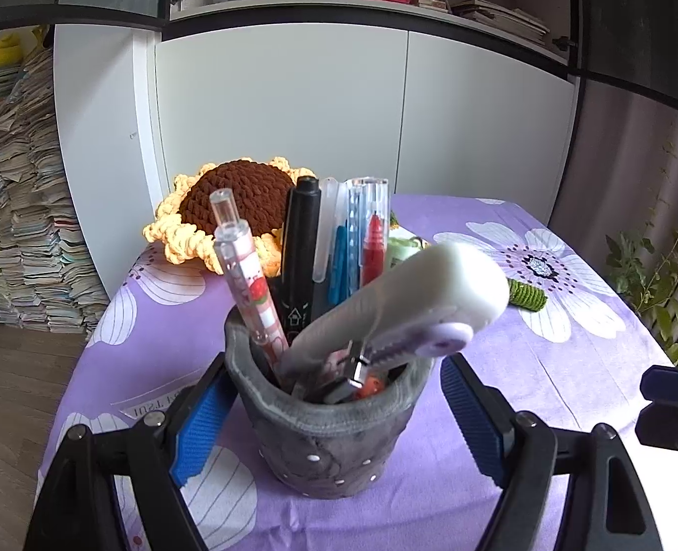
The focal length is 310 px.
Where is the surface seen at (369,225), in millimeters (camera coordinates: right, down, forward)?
(10, -17, 102)

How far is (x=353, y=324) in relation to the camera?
0.078 m

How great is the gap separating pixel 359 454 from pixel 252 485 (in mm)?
86

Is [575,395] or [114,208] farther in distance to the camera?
[114,208]

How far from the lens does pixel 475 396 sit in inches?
3.25

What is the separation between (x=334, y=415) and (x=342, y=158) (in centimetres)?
61.6

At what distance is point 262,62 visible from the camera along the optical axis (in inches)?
18.60

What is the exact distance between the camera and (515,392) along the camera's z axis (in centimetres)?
18.0

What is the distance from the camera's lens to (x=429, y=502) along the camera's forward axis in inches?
4.88

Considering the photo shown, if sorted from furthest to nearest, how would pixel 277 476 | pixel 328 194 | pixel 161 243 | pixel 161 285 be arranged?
1. pixel 161 243
2. pixel 161 285
3. pixel 277 476
4. pixel 328 194

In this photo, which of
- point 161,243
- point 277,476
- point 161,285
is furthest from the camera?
point 161,243

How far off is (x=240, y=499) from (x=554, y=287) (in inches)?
13.94

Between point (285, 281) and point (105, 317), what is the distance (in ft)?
0.758

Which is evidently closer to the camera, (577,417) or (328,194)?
(328,194)

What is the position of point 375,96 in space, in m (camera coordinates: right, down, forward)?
(0.073, -0.369, 0.545)

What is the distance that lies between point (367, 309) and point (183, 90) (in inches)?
25.19

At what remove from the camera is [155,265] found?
289 millimetres

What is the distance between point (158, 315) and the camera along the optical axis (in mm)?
233

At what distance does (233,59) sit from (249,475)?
25.17 inches

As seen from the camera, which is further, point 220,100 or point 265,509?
point 220,100

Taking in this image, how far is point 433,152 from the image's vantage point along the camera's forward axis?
0.635 m

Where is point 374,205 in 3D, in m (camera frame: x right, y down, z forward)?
(0.012, -0.024, 0.101)

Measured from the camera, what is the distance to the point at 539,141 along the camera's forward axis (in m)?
0.633
